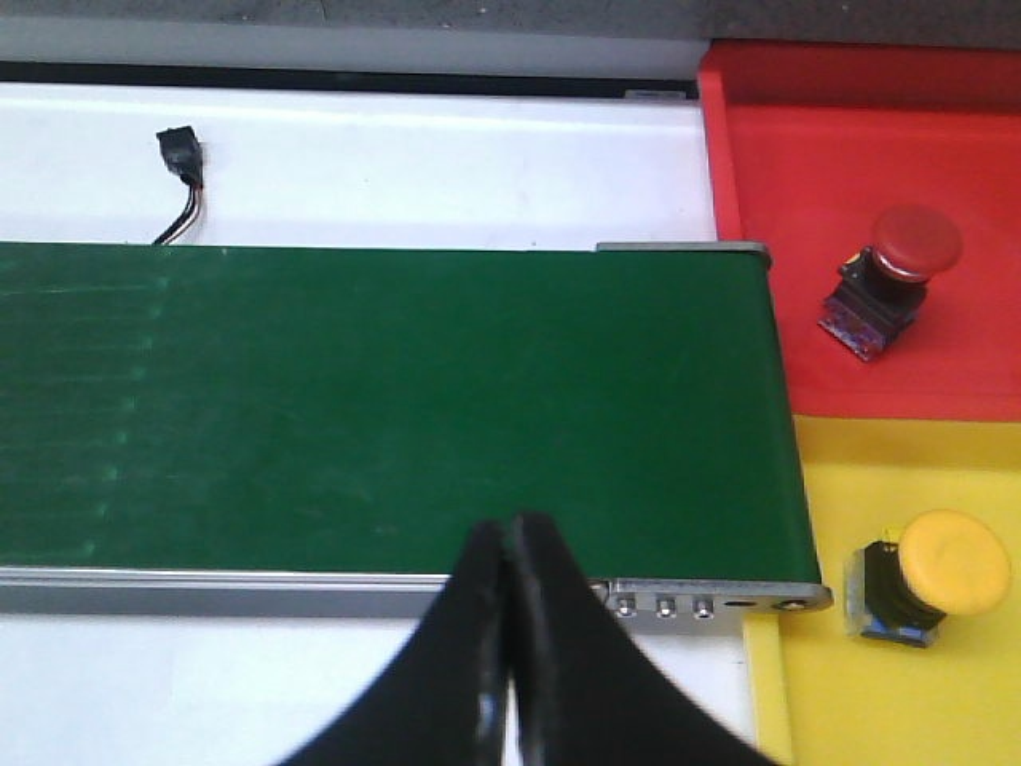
[request] Suppose the image is mirrored top-to-bottom; is the red button @ <916, 240> then positioned higher in it than the yellow button @ <954, 565>?
(A) yes
(B) no
[reply] B
[request] Ranked by vertical place in the image, with rank 1 nearest the top edge, which of the yellow button @ <954, 565> or the red button @ <916, 240> has the higher-numbered rank?
(A) the red button
(B) the yellow button
[reply] B
